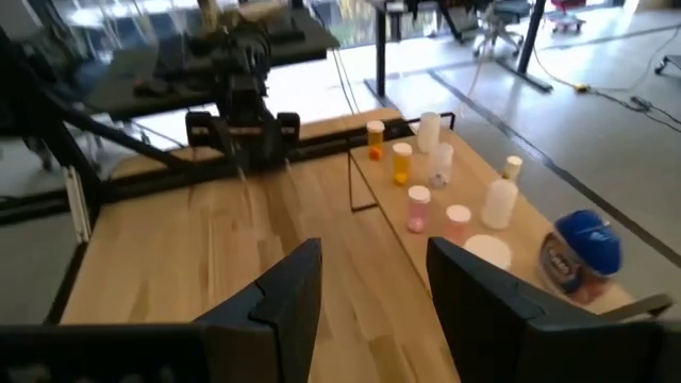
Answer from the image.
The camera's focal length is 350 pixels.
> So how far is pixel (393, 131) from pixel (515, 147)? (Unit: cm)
176.6 cm
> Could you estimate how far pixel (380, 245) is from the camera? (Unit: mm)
625 mm
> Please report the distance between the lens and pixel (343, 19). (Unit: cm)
366.7 cm
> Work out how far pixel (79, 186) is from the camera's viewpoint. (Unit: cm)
68.0 cm
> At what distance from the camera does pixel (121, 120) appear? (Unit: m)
0.993 m
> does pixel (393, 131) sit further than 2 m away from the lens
no
